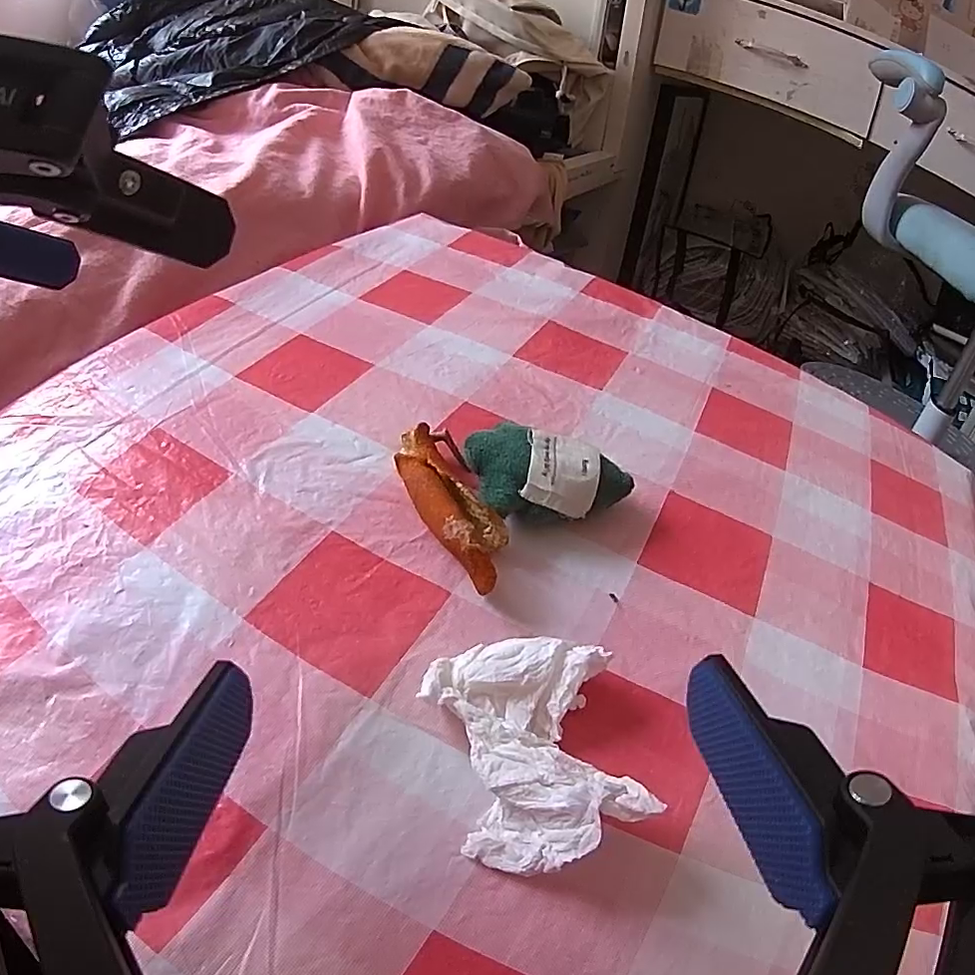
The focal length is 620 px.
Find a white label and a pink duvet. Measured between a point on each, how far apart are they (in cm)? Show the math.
White label: pixel (565, 469), depth ≈ 24.8 cm
Pink duvet: pixel (310, 166), depth ≈ 47.4 cm
Difference across the image ≈ 33.8 cm
Depth difference = 47.4 - 24.8 = 22.6 cm
Distance = √(difference across the image² + depth difference²) = √(33.8² + 22.6²) = 40.7 cm
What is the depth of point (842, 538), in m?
0.271
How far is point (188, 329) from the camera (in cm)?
33.7
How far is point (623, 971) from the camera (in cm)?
13.4
